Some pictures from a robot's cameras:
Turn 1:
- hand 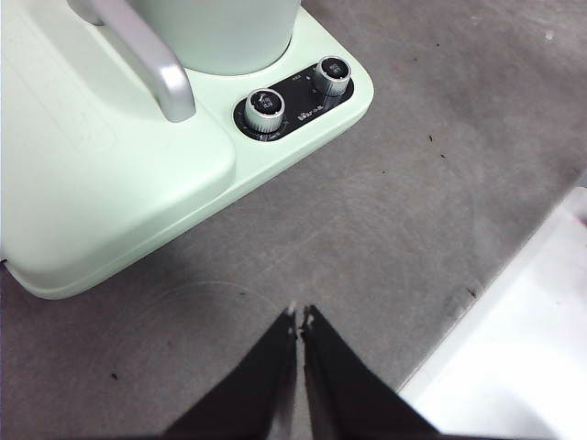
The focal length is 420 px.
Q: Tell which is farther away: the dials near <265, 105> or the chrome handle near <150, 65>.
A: The dials.
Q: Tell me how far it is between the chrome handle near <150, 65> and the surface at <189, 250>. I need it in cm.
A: 15.2 cm.
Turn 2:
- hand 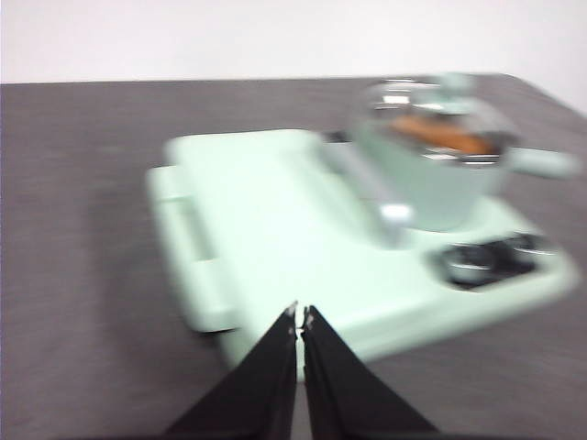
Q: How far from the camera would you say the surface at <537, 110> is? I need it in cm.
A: 87.0 cm.
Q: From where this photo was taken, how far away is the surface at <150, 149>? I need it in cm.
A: 56.0 cm.
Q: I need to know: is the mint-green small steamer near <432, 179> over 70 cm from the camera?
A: No.
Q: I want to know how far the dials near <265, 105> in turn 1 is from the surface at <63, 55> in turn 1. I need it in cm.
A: 15.6 cm.
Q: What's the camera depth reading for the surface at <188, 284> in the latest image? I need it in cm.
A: 31.9 cm.
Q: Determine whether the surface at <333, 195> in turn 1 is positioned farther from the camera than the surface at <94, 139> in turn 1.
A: Yes.
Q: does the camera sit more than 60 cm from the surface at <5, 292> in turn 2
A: No.
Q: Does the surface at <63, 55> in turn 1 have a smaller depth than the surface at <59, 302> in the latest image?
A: Yes.
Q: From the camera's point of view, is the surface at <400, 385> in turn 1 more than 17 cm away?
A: Yes.
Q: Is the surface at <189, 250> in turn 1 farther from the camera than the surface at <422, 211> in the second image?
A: No.
